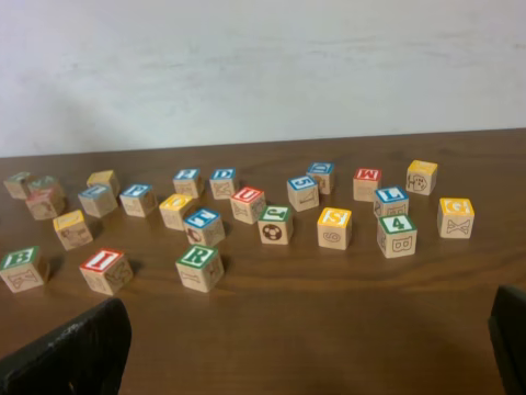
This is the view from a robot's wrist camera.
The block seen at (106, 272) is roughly 4.4 cm across.
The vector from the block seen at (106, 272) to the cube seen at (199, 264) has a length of 9.0 cm.
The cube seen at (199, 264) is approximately 4.6 cm in width.
